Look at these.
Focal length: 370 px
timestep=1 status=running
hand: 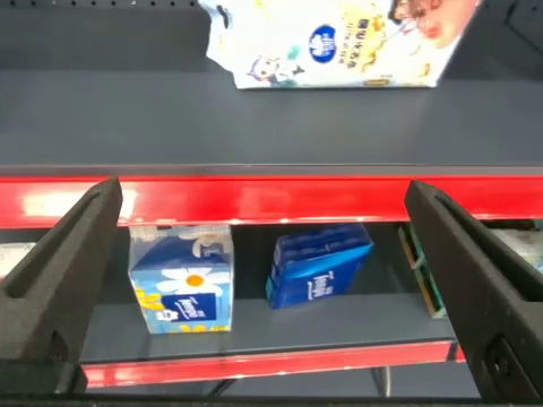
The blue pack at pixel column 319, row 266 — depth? 23.4 in
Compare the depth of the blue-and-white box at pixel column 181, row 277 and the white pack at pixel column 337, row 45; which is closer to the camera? the white pack
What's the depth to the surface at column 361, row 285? 28.6 in
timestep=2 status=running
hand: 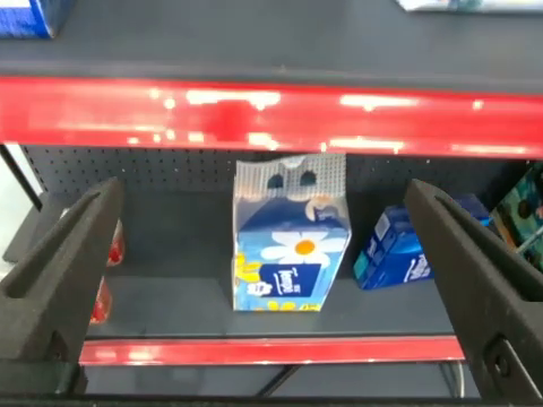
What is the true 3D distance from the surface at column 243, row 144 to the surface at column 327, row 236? 9.5 in
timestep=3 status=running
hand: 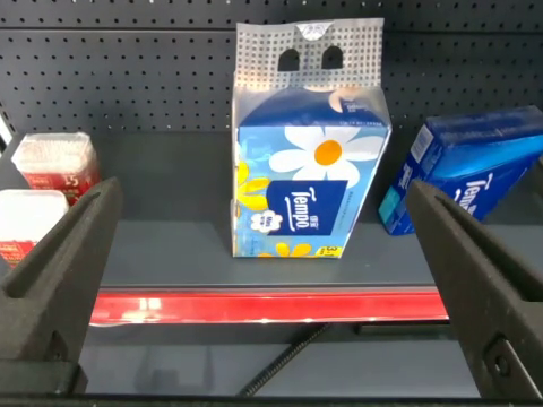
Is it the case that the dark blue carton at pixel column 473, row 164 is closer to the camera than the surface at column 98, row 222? no
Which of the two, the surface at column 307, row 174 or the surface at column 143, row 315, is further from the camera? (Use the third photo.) the surface at column 143, row 315
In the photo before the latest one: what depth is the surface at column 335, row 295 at 24.4 in
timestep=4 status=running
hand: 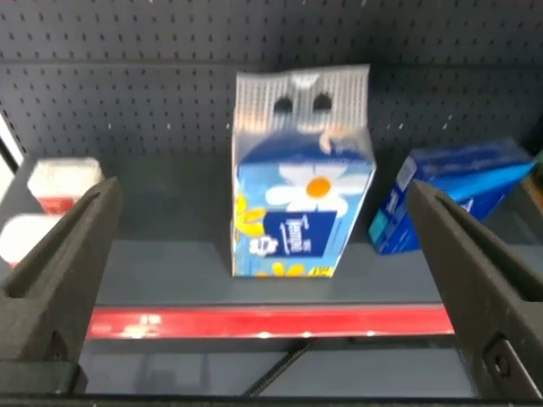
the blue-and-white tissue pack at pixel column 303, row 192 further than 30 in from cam no
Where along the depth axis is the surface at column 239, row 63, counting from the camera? 21.4 in
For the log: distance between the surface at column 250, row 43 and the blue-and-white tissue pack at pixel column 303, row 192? 10.3 in
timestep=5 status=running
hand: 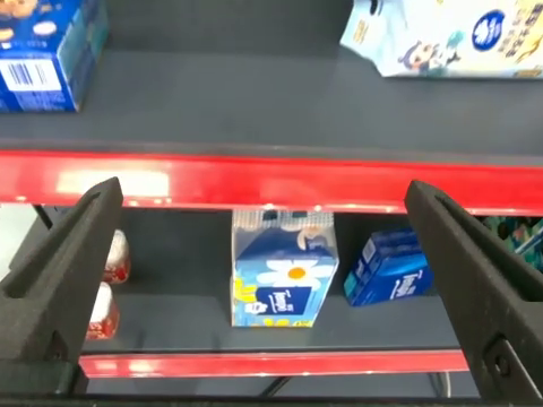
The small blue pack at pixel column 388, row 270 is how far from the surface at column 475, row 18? 14.5 in
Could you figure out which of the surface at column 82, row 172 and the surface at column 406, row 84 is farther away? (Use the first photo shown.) the surface at column 406, row 84
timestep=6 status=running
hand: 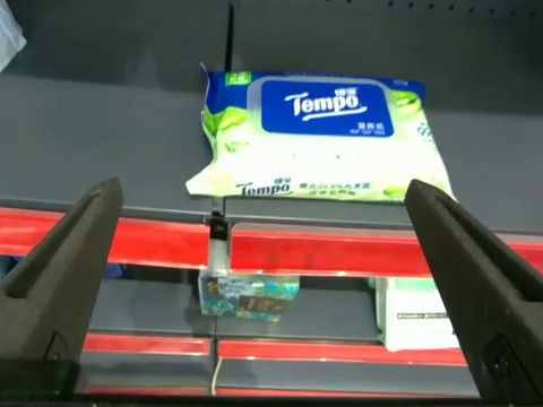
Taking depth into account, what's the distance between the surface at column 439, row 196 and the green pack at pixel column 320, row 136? 6.7 in
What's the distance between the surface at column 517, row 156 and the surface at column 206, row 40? 12.9 in
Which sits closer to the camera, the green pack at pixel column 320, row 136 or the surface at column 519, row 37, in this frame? the green pack at pixel column 320, row 136
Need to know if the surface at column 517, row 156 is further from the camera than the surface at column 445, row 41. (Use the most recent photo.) no
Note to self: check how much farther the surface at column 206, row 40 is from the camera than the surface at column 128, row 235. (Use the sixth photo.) 4.7 in
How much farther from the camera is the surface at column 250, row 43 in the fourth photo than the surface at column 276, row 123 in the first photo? 7.3 in
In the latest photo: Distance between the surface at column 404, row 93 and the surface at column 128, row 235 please 9.9 in
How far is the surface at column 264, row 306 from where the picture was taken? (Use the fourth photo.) 19.0 in
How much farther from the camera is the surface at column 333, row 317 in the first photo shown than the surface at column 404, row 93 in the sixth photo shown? 14.1 in
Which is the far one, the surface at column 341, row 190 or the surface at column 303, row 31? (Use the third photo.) the surface at column 341, row 190
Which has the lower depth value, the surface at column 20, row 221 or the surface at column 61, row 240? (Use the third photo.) the surface at column 61, row 240
